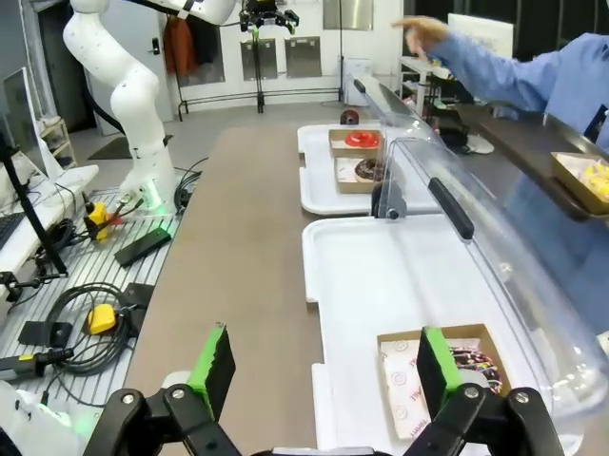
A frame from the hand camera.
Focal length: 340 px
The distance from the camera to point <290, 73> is 3987 mm.
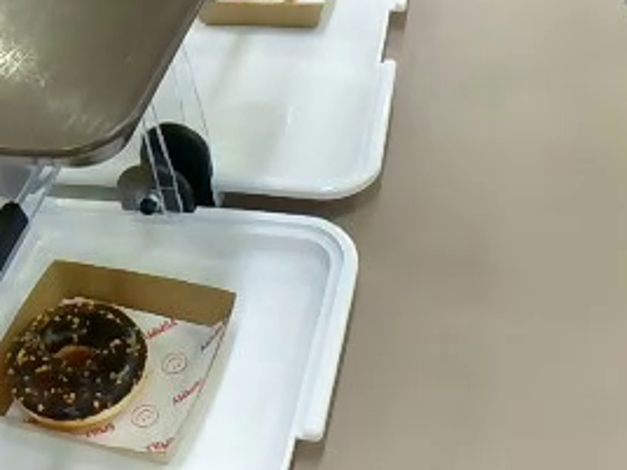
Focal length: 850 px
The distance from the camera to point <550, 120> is 725 mm.
